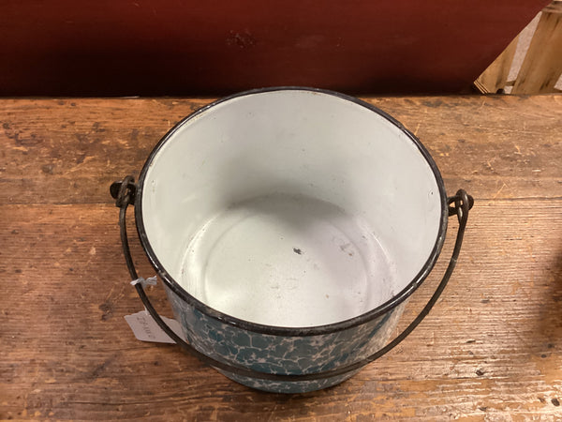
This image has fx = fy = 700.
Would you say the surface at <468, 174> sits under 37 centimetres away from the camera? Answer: No
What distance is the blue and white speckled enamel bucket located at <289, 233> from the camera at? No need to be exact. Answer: ~63 centimetres
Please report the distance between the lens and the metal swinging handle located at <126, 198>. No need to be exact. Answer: ~49 centimetres
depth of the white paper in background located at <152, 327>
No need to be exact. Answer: ~54 centimetres
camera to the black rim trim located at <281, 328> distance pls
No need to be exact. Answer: ~42 centimetres
